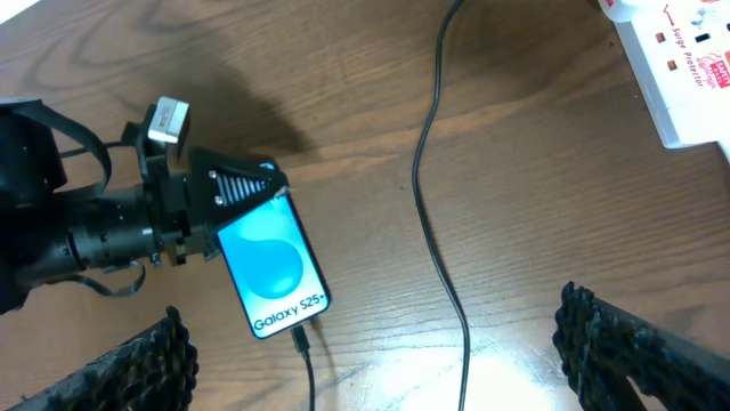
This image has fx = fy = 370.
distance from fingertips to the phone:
29 cm
